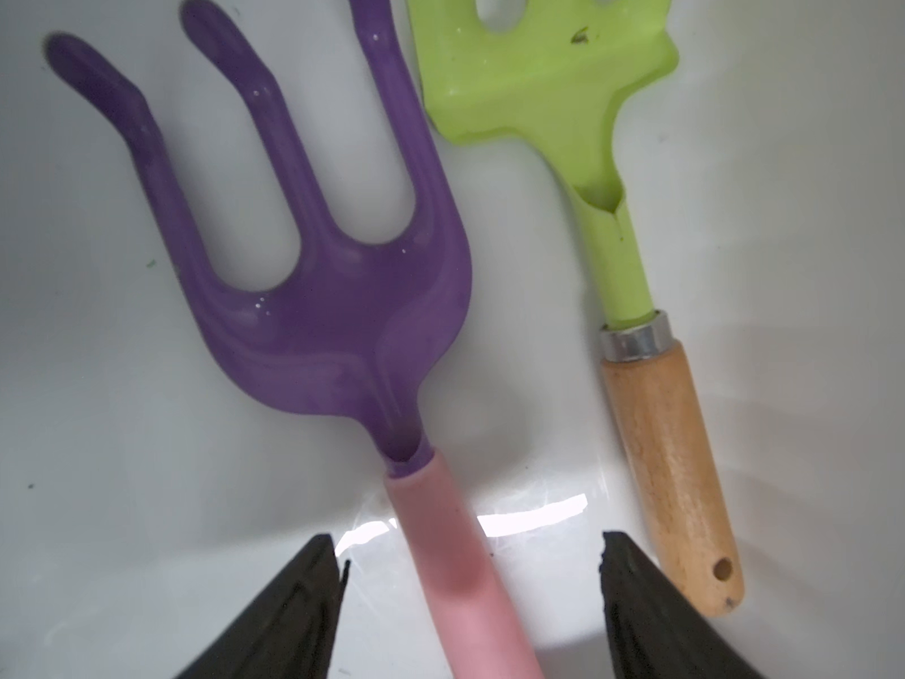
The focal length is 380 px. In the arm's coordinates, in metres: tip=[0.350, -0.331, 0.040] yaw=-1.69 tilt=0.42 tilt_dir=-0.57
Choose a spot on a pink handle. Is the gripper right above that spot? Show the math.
Pink handle: pixel (483, 640)
Where the gripper would land: (464, 536)
Offset right in the picture ~ 0.005 m
Offset up in the picture ~ -0.026 m
Picture right, in the arm's axes = (cos(yaw), sin(yaw)) = (cos(-1.69), sin(-1.69)) = (-0.119, -0.993)
Picture up, in the arm's axes = (-sin(yaw), cos(yaw)) = (0.993, -0.119)
Move = offset right * picture right + offset up * picture up = 0.005 * (-0.119, -0.993) + (-0.026) * (0.993, -0.119) = (-0.026, -0.002) m
Goal = tip + move = (0.350, -0.331) + (-0.026, -0.002) = (0.324, -0.333) m
Length of the move = sqrt((-0.026)**2 + (-0.002)**2) = 0.026 m
Lined up (within 0.02 m)? 0.026 >= 0.02, so no
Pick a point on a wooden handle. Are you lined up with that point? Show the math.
Wooden handle: pixel (653, 394)
Where the gripper would land: (464, 536)
Offset right in the picture ~ 0.051 m
Offset up in the picture ~ 0.035 m
Picture right, in the arm's axes = (cos(yaw), sin(yaw)) = (cos(-1.69), sin(-1.69)) = (-0.119, -0.993)
Picture up, in the arm's axes = (-sin(yaw), cos(yaw)) = (0.993, -0.119)
Move = offset right * picture right + offset up * picture up = 0.051 * (-0.119, -0.993) + 0.035 * (0.993, -0.119) = (0.029, -0.055) m
Goal = tip + move = (0.350, -0.331) + (0.029, -0.055) = (0.379, -0.386) m
Length of the move = sqrt(0.029**2 + (-0.055)**2) = 0.062 m
Lined up (within 0.02 m)? 0.062 >= 0.02, so no
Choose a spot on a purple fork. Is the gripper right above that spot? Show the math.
Purple fork: pixel (329, 345)
Where the gripper would land: (464, 536)
Offset right in the picture ~ -0.034 m
Offset up in the picture ~ 0.048 m
Picture right, in the arm's axes = (cos(yaw), sin(yaw)) = (cos(-1.69), sin(-1.69)) = (-0.119, -0.993)
Picture up, in the arm's axes = (-sin(yaw), cos(yaw)) = (0.993, -0.119)
Move = offset right * picture right + offset up * picture up = -0.034 * (-0.119, -0.993) + 0.048 * (0.993, -0.119) = (0.052, 0.028) m
Goal = tip + move = (0.350, -0.331) + (0.052, 0.028) = (0.402, -0.303) m
Length of the move = sqrt(0.052**2 + 0.028**2) = 0.059 m
Lined up (within 0.02 m)? 0.059 >= 0.02, so no
